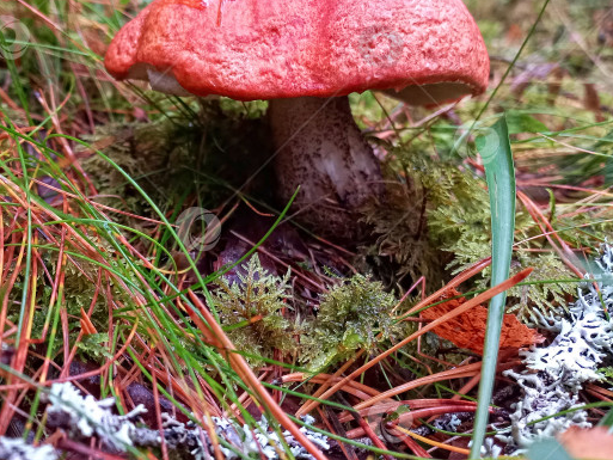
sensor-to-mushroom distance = 0.17 metres.
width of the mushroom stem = 0.03 metres.
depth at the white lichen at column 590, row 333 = 0.16 metres.
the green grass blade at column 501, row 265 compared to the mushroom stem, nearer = The green grass blade.
